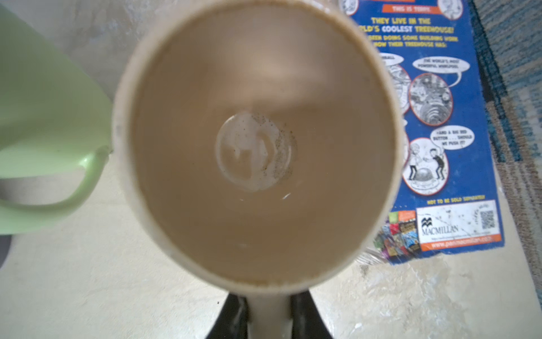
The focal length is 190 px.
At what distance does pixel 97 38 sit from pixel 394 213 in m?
0.269

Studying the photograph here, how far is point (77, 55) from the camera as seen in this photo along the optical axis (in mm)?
159

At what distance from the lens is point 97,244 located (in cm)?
14.7

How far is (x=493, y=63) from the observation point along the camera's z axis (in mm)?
202

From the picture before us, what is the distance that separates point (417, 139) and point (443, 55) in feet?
0.228

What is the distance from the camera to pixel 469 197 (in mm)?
141

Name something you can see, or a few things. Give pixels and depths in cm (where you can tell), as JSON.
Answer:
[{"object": "close beige ceramic mug", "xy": [264, 140]}, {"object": "book", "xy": [439, 132], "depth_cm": 14.2}]

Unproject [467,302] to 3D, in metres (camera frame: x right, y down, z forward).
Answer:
(0.170, 0.108, 0.162)

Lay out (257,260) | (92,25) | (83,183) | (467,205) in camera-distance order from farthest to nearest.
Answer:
(92,25) > (467,205) > (83,183) > (257,260)

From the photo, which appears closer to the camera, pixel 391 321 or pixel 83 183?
pixel 83 183

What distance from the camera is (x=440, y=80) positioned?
0.478 ft

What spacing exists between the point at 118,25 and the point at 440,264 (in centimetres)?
33.6

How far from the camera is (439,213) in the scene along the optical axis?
5.37 inches

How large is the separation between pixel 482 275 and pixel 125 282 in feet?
0.971

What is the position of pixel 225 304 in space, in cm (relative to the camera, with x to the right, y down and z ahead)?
(-1.4, 4.2, 6.2)

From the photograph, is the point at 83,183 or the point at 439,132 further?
the point at 439,132

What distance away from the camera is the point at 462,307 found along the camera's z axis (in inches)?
6.34

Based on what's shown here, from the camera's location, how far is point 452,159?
0.141 meters
